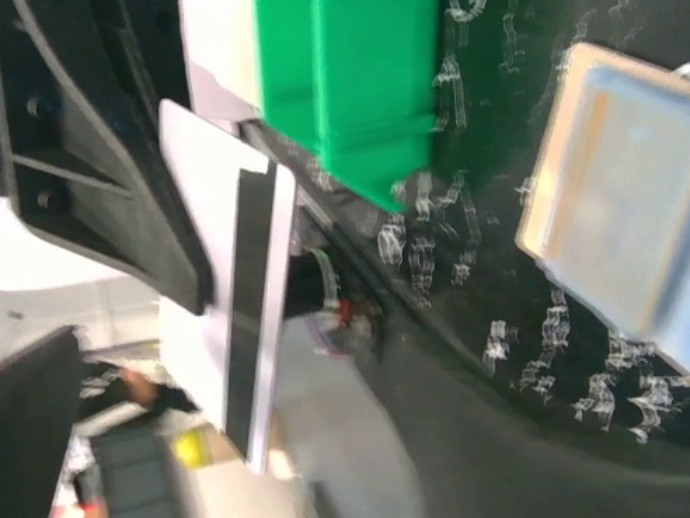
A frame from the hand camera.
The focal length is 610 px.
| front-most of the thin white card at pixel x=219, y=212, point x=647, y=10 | The thin white card at pixel x=219, y=212. |
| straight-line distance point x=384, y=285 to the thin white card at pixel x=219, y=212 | 390 mm. |
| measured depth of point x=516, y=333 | 367 mm. |
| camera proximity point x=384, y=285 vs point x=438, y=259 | Point x=438, y=259. |
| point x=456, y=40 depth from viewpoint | 355 mm. |
